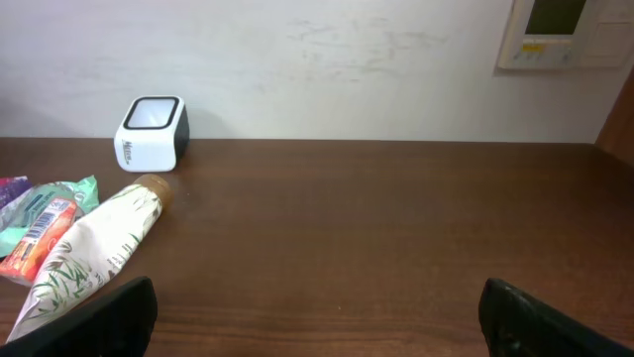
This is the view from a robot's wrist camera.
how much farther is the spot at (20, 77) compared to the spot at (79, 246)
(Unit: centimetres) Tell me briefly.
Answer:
29.8 cm, approximately.
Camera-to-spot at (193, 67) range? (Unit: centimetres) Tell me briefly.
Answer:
It's 57.6 cm away.
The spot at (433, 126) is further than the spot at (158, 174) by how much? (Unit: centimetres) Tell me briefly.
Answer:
About 13.1 cm.
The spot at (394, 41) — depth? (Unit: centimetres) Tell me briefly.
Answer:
Depth: 56.0 cm.
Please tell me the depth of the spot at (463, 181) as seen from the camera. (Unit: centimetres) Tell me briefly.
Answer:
Depth: 50.4 cm.
